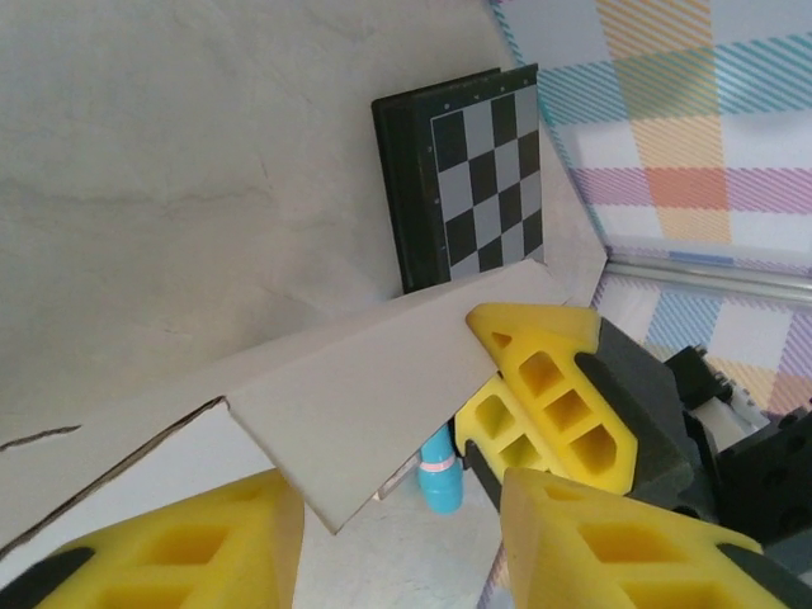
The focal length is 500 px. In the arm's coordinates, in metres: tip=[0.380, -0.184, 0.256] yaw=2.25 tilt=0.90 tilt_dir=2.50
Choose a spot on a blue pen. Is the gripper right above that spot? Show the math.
Blue pen: pixel (440, 482)
Spot straight below the gripper: (23, 302)
Gap right in the image ≈ 0.292 m
Gap up in the image ≈ -0.234 m
Image right, in the arm's axes = (cos(yaw), sin(yaw)) = (cos(2.25), sin(2.25)) = (-0.628, 0.778)
Image up, in the arm's axes = (-sin(yaw), cos(yaw)) = (-0.778, -0.628)
Move = gap right × image right + gap up × image up = 0.292 × (-0.628, 0.778) + (-0.234) × (-0.778, -0.628) = (-0.001, 0.374) m
Target = tip + move = (0.380, -0.184) + (-0.001, 0.374) = (0.379, 0.190) m
Length of the move = √((-0.001)² + 0.374²) = 0.374 m
Lined up (within 0.02 m)? 0.374 ≥ 0.02, so no
